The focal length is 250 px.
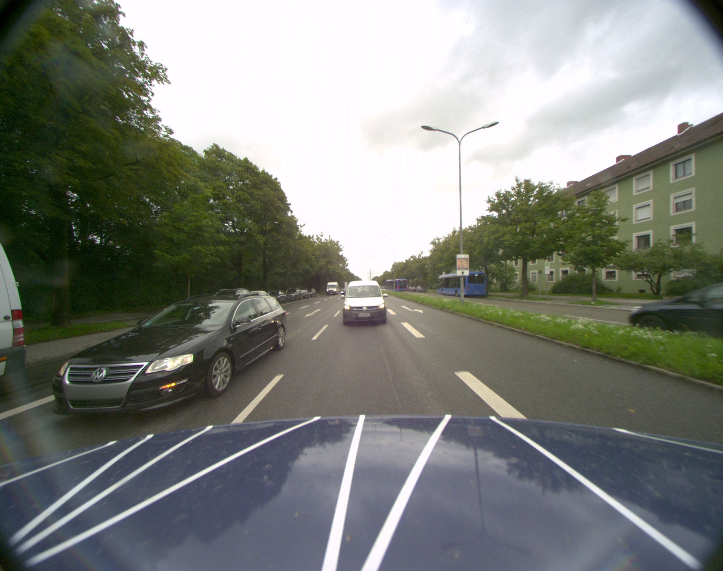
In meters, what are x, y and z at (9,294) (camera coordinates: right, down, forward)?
(-5.52, 0.10, 3.97)

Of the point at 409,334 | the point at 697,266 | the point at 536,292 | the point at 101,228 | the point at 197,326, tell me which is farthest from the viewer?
the point at 536,292

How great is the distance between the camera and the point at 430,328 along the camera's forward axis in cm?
933

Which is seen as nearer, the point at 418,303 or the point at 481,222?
the point at 418,303

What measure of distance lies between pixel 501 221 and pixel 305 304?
69.3ft

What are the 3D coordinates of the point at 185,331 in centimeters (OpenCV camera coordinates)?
(-367, 88, 523)

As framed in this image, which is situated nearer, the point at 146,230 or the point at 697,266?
the point at 146,230

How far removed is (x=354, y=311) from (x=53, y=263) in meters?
11.5

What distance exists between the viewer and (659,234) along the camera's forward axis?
23903 mm

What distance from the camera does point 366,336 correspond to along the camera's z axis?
841cm

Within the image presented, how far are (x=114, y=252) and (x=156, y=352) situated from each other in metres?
20.2

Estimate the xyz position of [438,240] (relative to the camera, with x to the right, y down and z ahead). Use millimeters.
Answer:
(15083, -9534, 50872)

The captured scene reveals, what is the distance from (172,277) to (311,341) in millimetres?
21964

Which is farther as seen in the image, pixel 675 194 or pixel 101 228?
pixel 675 194

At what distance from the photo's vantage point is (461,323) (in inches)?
408

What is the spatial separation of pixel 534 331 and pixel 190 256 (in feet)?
60.0

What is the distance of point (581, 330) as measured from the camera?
6155 mm

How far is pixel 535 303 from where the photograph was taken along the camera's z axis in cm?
2273

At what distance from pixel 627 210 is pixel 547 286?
14.2 m

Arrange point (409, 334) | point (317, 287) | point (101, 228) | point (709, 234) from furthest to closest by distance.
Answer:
point (317, 287) → point (709, 234) → point (101, 228) → point (409, 334)

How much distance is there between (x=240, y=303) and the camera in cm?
529

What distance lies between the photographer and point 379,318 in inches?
398

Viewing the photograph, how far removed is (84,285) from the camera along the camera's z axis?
15575 mm
